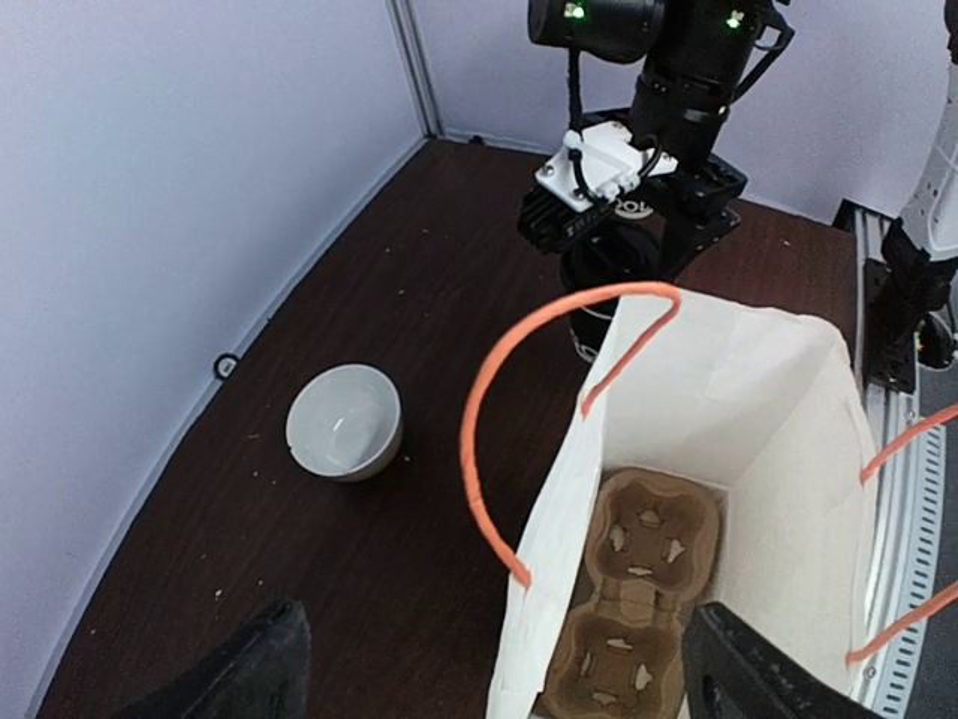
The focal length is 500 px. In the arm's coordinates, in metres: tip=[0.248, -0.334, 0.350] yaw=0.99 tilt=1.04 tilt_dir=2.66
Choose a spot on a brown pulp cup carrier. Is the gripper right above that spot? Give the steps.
Brown pulp cup carrier: at (653, 531)
Going straight down, the gripper lands at: (539, 656)
Error right in the picture: about 0.083 m
Error up in the picture: about 0.113 m
Picture right, in the arm's axes = (cos(yaw), sin(yaw)) = (cos(0.99), sin(0.99)) = (0.549, 0.836)
Picture up, in the arm's axes = (-sin(yaw), cos(yaw)) = (-0.836, 0.549)
Move = error right * picture right + error up * picture up = 0.083 * (0.549, 0.836) + 0.113 * (-0.836, 0.549) = (-0.049, 0.131) m
New position = tip + move = (0.248, -0.334) + (-0.049, 0.131) = (0.199, -0.203) m
Length of the move = sqrt((-0.049)^2 + 0.131^2) = 0.140 m
Lined up (within 0.02 m)? 0.140 >= 0.02, so no
